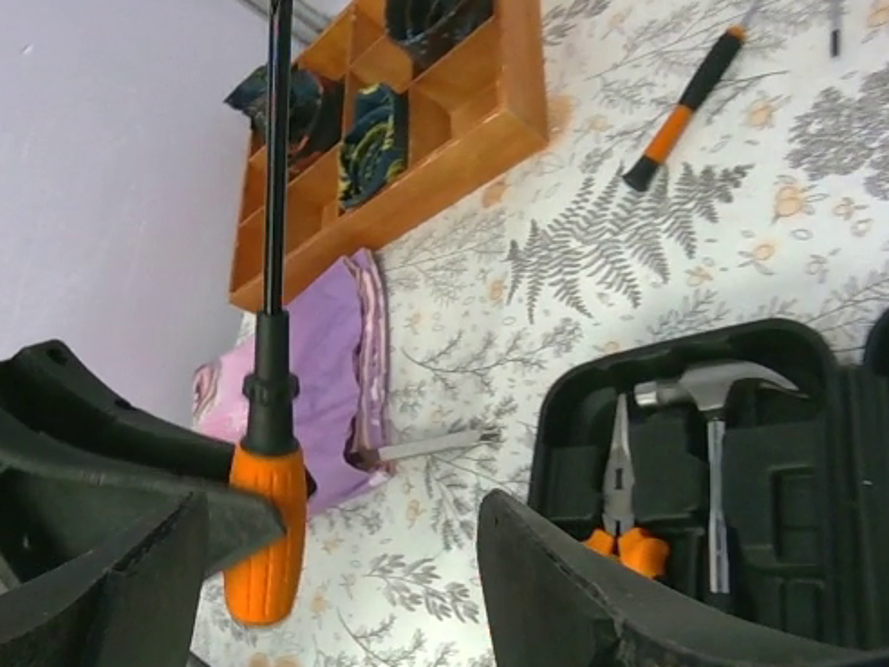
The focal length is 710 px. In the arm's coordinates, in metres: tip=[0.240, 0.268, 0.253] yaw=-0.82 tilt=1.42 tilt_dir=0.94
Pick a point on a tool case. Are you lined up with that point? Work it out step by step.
Tool case: pixel (817, 458)
Spot straight below the gripper: (811, 633)
Error right in the image ≈ 0.030 m
Error up in the image ≈ 0.061 m
Image right, in the arm's axes = (cos(yaw), sin(yaw)) = (cos(-0.82), sin(-0.82)) = (0.682, -0.731)
Image up, in the arm's axes = (-sin(yaw), cos(yaw)) = (0.731, 0.682)
Move = error right × image right + error up × image up = 0.030 × (0.682, -0.731) + 0.061 × (0.731, 0.682) = (0.065, 0.020) m
New position = tip + move = (0.240, 0.268) + (0.065, 0.020) = (0.305, 0.288) m
Distance to move = √(0.065² + 0.020²) = 0.068 m
Lined up (within 0.02 m)? 0.068 ≥ 0.02, so no
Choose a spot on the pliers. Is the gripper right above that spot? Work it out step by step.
Pliers: pixel (620, 539)
Spot straight below the gripper: (811, 633)
Error right in the image ≈ -0.060 m
Error up in the image ≈ 0.050 m
Image right, in the arm's axes = (cos(yaw), sin(yaw)) = (cos(-0.82), sin(-0.82)) = (0.682, -0.731)
Image up, in the arm's axes = (-sin(yaw), cos(yaw)) = (0.731, 0.682)
Move = error right × image right + error up × image up = -0.060 × (0.682, -0.731) + 0.050 × (0.731, 0.682) = (-0.004, 0.078) m
New position = tip + move = (0.240, 0.268) + (-0.004, 0.078) = (0.236, 0.346) m
Distance to move = √((-0.004)² + 0.078²) = 0.078 m
Lined up (within 0.02 m)? 0.078 ≥ 0.02, so no
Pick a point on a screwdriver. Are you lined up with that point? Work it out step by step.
Screwdriver: pixel (268, 467)
Spot straight below the gripper: (811, 633)
Error right in the image ≈ -0.053 m
Error up in the image ≈ 0.030 m
Image right, in the arm's axes = (cos(yaw), sin(yaw)) = (cos(-0.82), sin(-0.82)) = (0.682, -0.731)
Image up, in the arm's axes = (-sin(yaw), cos(yaw)) = (0.731, 0.682)
Move = error right × image right + error up × image up = -0.053 × (0.682, -0.731) + 0.030 × (0.731, 0.682) = (-0.014, 0.059) m
New position = tip + move = (0.240, 0.268) + (-0.014, 0.059) = (0.226, 0.327) m
Distance to move = √((-0.014)² + 0.059²) = 0.061 m
Lined up (within 0.02 m)? 0.061 ≥ 0.02, so no
